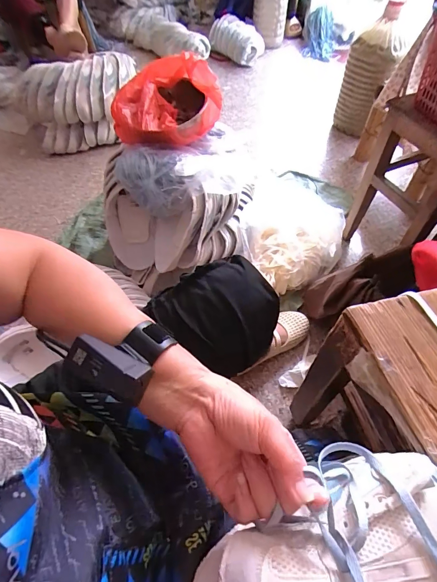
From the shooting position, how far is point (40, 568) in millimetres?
186

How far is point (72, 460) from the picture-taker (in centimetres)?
25.9

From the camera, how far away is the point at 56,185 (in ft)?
3.847

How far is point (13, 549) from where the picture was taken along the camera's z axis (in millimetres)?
169

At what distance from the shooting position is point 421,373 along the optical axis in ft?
1.112

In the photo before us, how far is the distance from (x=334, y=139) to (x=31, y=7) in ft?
4.021

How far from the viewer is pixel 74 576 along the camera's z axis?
20.3 cm

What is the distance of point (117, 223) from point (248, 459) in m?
0.696

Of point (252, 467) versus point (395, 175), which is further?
point (395, 175)

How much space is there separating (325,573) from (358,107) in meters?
1.576

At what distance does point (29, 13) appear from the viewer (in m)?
1.158

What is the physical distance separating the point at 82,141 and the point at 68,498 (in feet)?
4.396

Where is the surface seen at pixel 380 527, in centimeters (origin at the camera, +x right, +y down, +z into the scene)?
(12.2, 17.8, 24.6)

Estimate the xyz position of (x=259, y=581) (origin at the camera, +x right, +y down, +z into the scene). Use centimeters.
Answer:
(2.8, 20.3, 22.9)

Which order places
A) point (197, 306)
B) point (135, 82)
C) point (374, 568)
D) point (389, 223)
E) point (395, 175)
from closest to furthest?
1. point (374, 568)
2. point (197, 306)
3. point (135, 82)
4. point (389, 223)
5. point (395, 175)

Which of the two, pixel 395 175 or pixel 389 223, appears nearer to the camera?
pixel 389 223

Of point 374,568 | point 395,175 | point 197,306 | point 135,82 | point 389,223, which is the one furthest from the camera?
point 395,175

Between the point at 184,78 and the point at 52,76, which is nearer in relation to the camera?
the point at 184,78

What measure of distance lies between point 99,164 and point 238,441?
50.20 inches

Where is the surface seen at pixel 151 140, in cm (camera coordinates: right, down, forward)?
(-15.6, -35.0, 76.2)

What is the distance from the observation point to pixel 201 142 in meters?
0.826

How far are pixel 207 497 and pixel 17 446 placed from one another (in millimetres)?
181

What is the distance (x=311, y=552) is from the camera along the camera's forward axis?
9.92 inches
